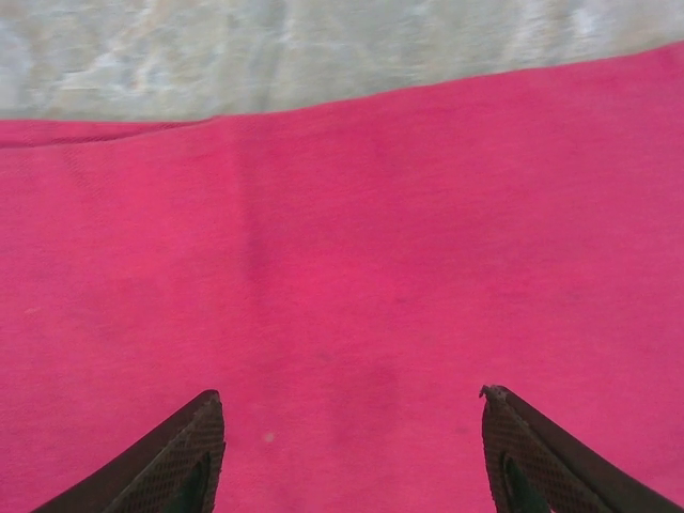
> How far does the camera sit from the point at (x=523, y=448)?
2.9 inches
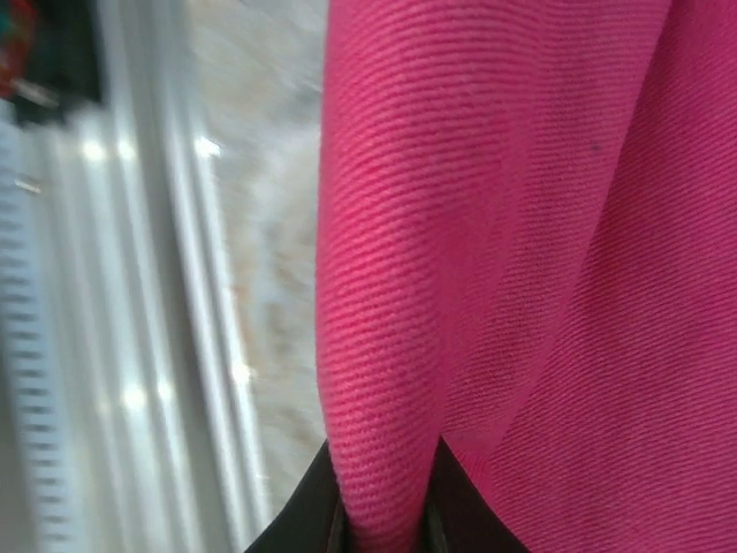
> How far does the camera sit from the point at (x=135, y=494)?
9.2 inches
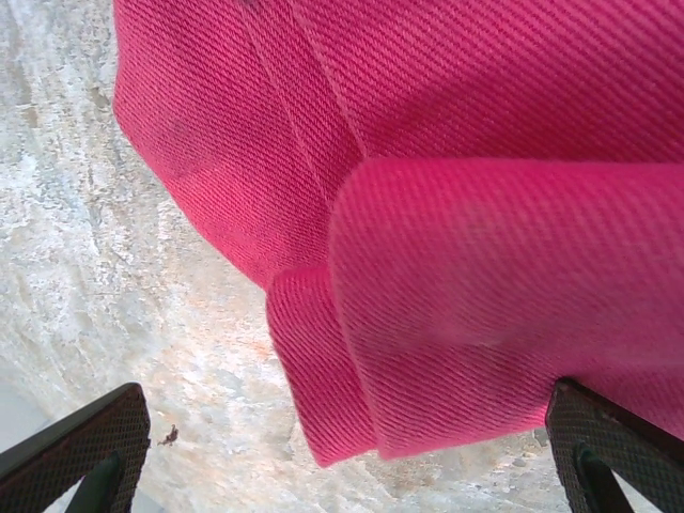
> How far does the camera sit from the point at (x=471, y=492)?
6.9 inches
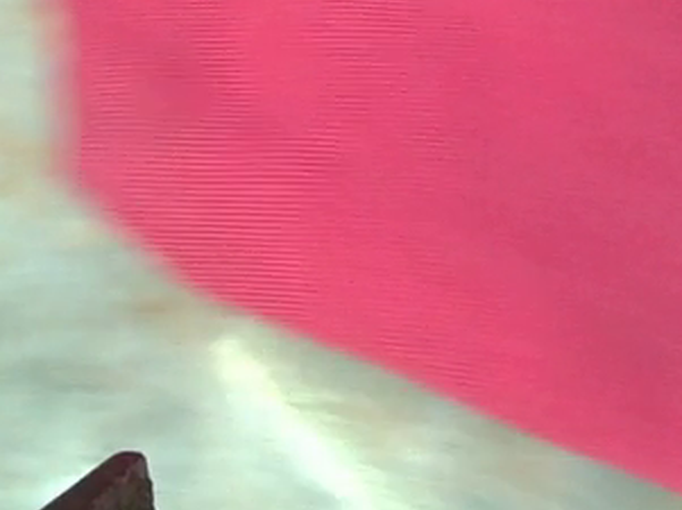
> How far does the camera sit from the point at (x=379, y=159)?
7.4 inches
